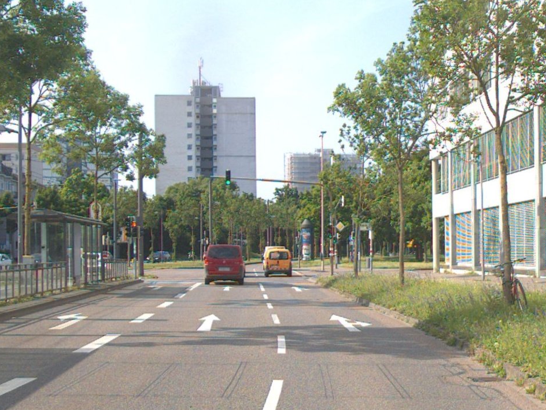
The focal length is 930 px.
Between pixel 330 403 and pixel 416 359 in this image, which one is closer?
pixel 330 403

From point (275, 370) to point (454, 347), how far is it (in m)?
4.29

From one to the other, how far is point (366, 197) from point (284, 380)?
111 ft

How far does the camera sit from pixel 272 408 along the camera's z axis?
9318 millimetres

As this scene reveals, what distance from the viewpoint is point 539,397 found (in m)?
9.98

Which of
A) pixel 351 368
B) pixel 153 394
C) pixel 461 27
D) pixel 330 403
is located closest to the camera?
pixel 330 403

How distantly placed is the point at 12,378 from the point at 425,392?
5.00 meters

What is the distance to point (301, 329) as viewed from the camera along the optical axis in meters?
19.1

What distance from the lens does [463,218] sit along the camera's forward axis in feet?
167

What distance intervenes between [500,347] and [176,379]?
4.59m

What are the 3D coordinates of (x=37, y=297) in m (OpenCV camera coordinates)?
(-6.76, 2.57, 27.77)

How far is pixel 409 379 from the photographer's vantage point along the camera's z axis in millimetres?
11696

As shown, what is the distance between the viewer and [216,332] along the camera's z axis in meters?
18.2

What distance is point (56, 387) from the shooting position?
10.8 meters

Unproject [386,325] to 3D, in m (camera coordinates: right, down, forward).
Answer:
(2.45, 2.49, 20.05)

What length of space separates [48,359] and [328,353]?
4133mm

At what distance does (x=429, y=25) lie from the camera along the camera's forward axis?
56.9ft

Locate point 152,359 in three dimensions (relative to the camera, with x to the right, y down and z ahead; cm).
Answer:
(-172, 213, 1363)

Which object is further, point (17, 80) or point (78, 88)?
point (78, 88)

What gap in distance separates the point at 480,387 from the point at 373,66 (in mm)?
20038

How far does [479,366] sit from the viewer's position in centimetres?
1287

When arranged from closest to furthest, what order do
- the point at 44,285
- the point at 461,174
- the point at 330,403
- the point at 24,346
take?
the point at 330,403
the point at 24,346
the point at 44,285
the point at 461,174
